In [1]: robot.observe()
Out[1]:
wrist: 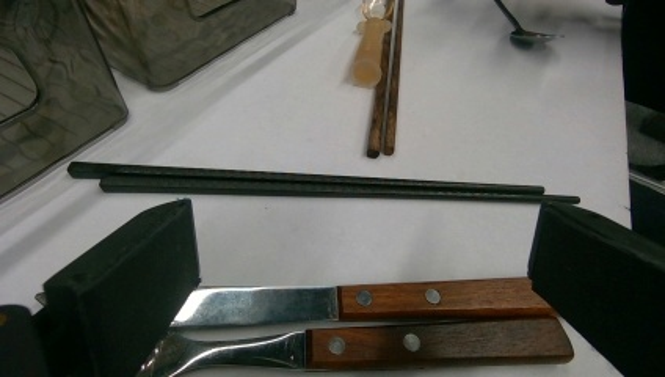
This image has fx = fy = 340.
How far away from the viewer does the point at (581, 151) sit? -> Roughly 21.1 centimeters.
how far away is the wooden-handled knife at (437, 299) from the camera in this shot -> 13.0 centimeters.
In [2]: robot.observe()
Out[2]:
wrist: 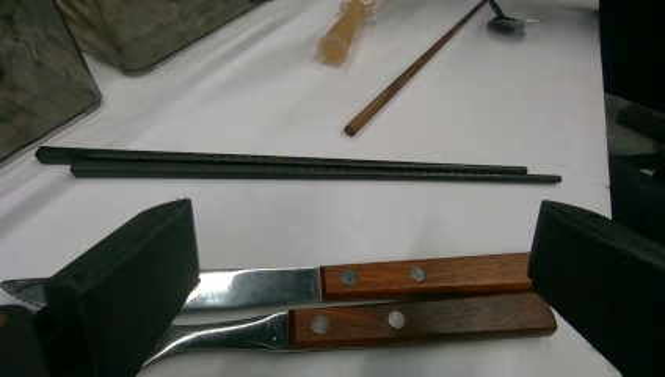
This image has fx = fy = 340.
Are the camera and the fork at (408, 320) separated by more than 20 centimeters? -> No.
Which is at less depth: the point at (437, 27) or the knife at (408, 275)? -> I'd say the knife at (408, 275).
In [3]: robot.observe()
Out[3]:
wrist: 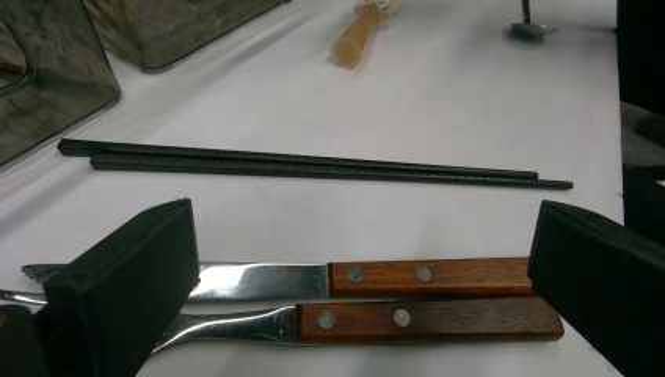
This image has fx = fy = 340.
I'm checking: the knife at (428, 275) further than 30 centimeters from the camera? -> No.
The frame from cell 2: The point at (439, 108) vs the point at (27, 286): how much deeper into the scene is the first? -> About 9.8 centimeters.
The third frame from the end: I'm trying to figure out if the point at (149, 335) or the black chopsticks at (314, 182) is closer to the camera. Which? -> It looks like the point at (149, 335) is nearer.
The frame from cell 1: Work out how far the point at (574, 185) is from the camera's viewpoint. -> It's about 19.1 centimeters away.
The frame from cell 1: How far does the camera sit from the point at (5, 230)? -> It's roughly 14.0 centimeters from the lens.
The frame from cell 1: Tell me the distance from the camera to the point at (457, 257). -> It's about 15.4 centimeters away.
